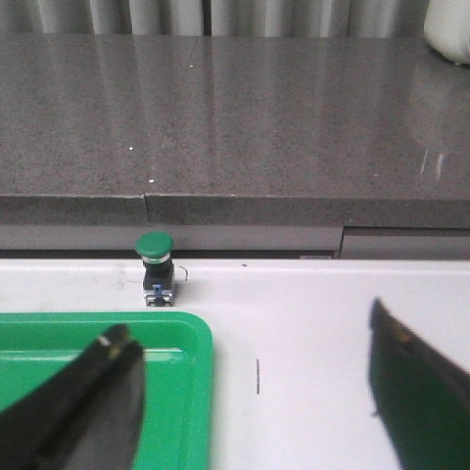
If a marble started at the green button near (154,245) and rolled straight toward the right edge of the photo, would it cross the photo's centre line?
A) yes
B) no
A
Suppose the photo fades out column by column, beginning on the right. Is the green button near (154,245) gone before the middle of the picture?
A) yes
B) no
B
